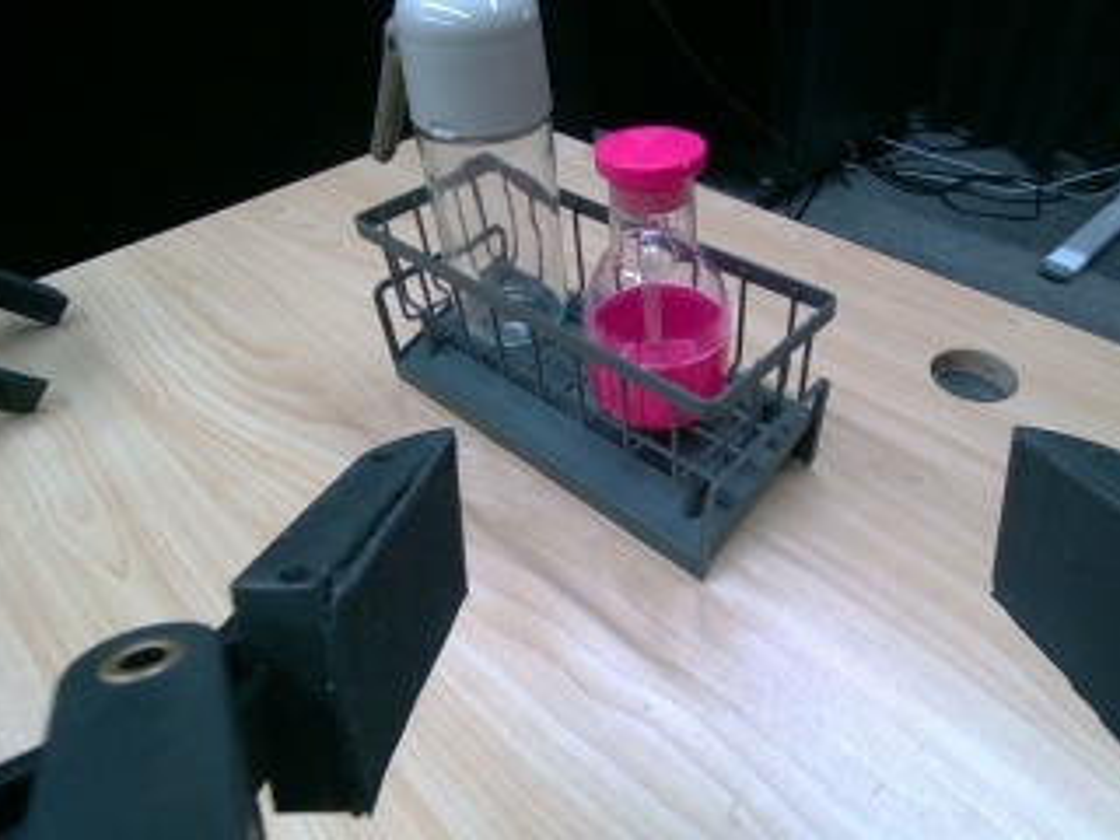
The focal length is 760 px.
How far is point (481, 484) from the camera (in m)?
0.386
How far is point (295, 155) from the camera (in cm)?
104.7
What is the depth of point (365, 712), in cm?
6.9
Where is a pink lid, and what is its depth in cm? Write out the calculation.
Location: (649, 155)
Opposite edges: (596, 159), (705, 159)
Apparent span = 705 - 596 = 109 px
Real span ≈ 4.0 cm
Depth = focal length * real span / apparent span = 760 * 4.0 / 109 = 27.9 cm
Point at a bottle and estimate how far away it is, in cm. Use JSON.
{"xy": [470, 43], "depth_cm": 29.1}
